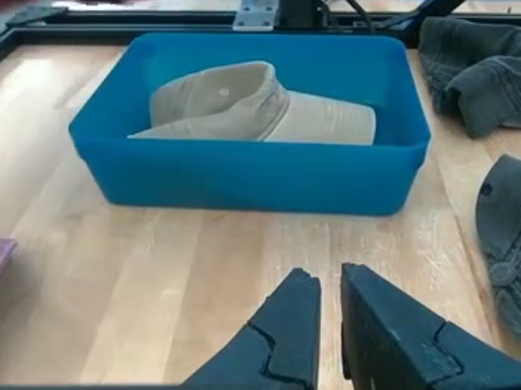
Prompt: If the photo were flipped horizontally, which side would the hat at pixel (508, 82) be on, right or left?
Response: left

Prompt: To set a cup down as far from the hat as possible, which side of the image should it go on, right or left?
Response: left

